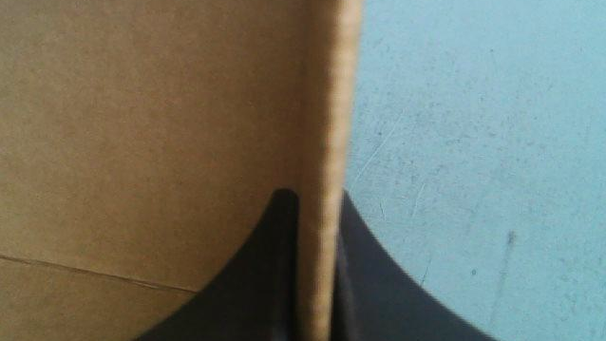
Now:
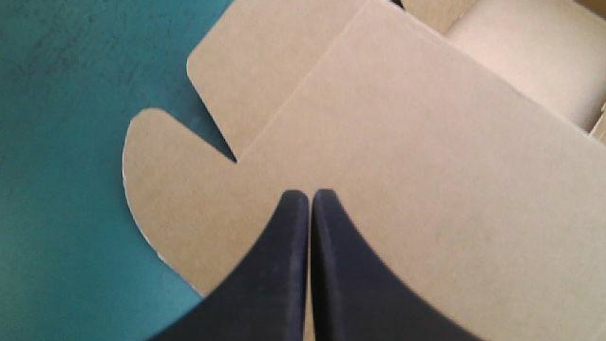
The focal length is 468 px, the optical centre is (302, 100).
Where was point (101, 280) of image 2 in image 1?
out of view
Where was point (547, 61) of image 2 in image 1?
out of view
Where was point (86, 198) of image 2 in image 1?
out of view
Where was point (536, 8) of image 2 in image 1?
out of view
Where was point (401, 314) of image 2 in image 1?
on the gripper
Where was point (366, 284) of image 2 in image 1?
on the gripper
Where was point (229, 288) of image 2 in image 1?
on the gripper
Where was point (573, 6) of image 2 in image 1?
out of view
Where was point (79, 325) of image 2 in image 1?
out of view
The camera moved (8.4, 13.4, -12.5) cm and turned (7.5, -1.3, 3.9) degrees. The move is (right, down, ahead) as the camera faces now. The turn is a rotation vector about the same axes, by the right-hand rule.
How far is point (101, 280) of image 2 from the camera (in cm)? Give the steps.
Match in image 1: out of view, so can't triangulate
Depth ≈ 37.7 cm
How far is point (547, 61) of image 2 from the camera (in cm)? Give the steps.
Match in image 1: out of view, so can't triangulate
Depth ≈ 46.9 cm
